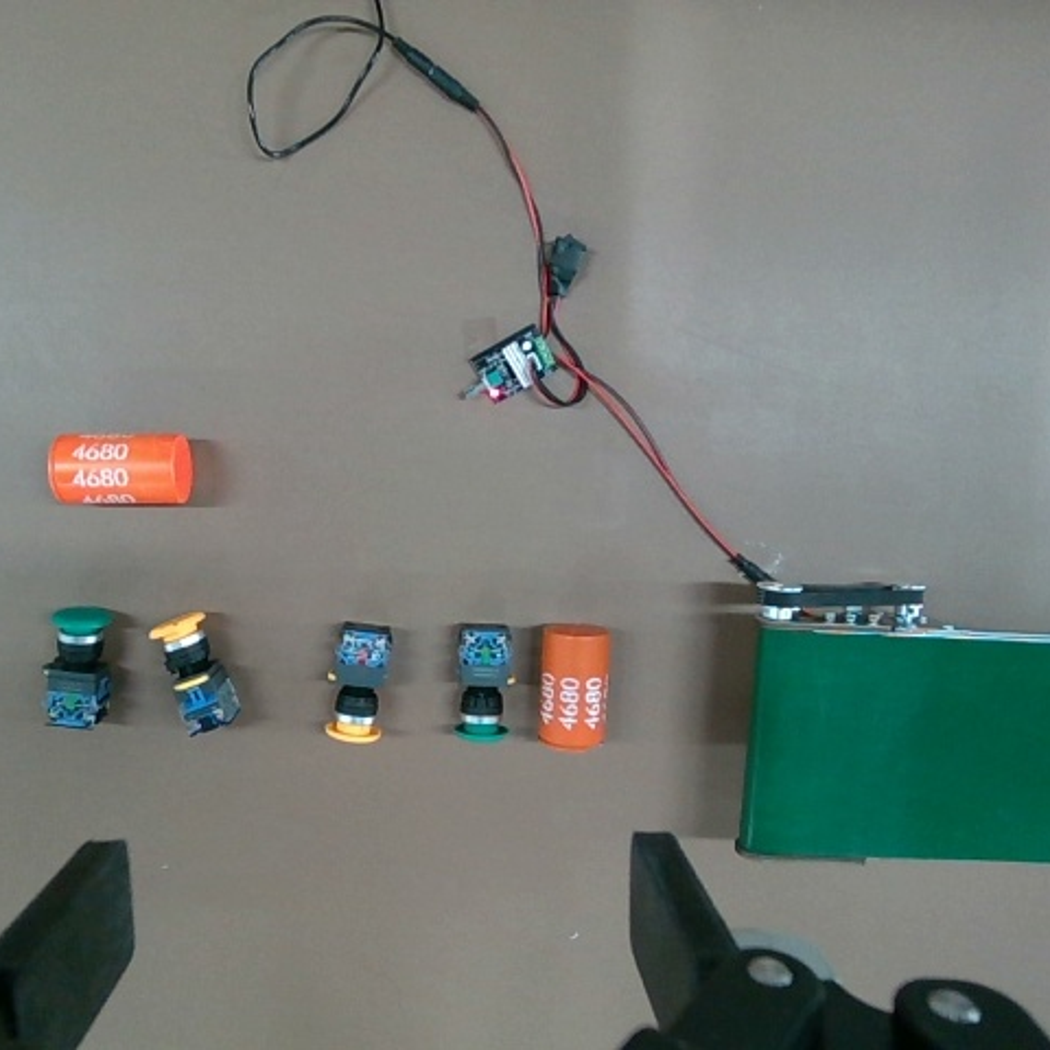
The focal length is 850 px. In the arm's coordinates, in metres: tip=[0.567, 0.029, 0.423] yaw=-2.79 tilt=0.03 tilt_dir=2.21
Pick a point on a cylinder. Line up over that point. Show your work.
Cylinder: at (95, 469)
Spot straight below the gripper: (420, 551)
Gap right in the picture ≈ -0.208 m
Gap up in the picture ≈ 0.063 m
Picture right, in the arm's axes = (cos(yaw), sin(yaw)) = (cos(-2.79), sin(-2.79)) = (-0.939, -0.344)
Picture up, in the arm's axes = (-sin(yaw), cos(yaw)) = (0.344, -0.939)
Move = gap right × picture right + gap up × picture up = -0.208 × (-0.939, -0.344) + 0.063 × (0.344, -0.939) = (0.217, 0.012) m
Goal = tip + move = (0.567, 0.029) + (0.217, 0.012) = (0.784, 0.041) m
Distance to move = √(0.217² + 0.012²) = 0.217 m
Lined up before moving (within 0.02 m)? 0.217 ≥ 0.02, so no
